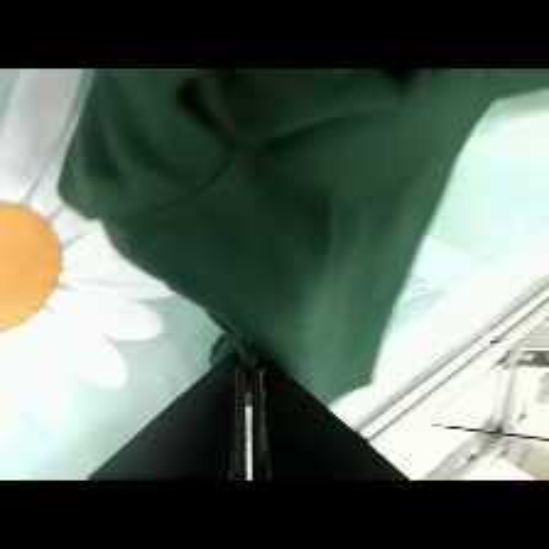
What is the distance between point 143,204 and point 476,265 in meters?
0.202

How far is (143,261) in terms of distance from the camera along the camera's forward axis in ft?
0.591

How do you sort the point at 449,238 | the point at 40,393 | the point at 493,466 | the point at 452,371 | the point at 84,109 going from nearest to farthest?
the point at 84,109 → the point at 40,393 → the point at 449,238 → the point at 452,371 → the point at 493,466

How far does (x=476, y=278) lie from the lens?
31.4cm

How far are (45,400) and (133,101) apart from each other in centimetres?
9.8

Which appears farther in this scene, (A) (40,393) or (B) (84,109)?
(A) (40,393)

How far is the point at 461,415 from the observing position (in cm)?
39.6

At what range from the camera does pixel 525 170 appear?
29.0cm

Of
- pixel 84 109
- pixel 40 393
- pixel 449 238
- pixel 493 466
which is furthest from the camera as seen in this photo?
pixel 493 466

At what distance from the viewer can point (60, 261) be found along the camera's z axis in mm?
164

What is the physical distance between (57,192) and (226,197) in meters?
0.052

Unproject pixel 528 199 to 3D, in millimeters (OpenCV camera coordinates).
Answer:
(142, -44, 306)

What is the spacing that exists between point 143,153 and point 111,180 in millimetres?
11

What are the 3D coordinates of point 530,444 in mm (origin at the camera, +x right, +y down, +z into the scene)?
(217, 128, 465)

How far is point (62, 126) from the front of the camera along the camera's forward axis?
0.144 meters

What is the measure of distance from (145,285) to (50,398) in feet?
0.154

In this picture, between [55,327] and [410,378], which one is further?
[410,378]

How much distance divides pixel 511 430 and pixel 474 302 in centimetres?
17.7

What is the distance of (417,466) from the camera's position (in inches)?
15.59

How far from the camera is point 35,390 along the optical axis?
182 mm

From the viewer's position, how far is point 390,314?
0.904 feet

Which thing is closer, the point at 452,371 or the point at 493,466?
the point at 452,371

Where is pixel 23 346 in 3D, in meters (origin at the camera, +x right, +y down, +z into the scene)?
(-0.068, 0.018, 0.171)
